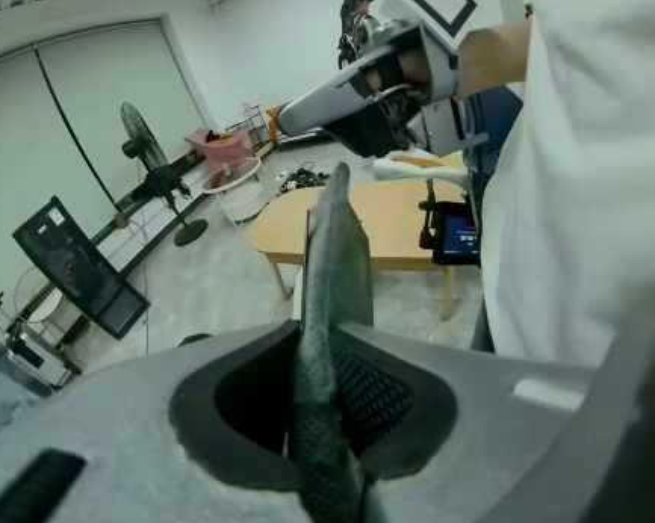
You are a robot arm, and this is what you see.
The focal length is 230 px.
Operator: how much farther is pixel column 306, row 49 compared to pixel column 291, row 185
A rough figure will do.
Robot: 0.5 m
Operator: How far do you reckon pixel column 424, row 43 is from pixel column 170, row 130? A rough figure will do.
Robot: 3.5 m
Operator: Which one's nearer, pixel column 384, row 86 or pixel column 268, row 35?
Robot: Pixel column 384, row 86
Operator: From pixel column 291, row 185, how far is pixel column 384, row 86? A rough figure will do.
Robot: 2.0 m
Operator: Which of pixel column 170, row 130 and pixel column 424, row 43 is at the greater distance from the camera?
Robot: Pixel column 170, row 130
